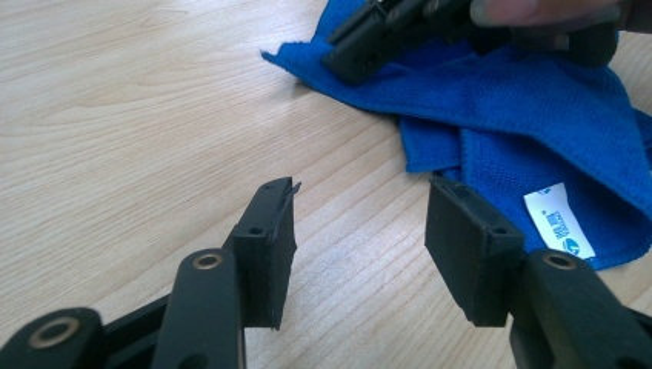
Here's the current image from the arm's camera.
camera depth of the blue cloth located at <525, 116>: 15.7 centimeters
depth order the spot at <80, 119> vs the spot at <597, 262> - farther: the spot at <80, 119>
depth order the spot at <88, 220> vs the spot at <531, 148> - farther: the spot at <531, 148>
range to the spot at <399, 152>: 17.5 centimeters
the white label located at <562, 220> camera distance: 15.2 centimeters
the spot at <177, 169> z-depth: 15.8 centimeters
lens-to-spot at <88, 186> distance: 14.9 centimeters
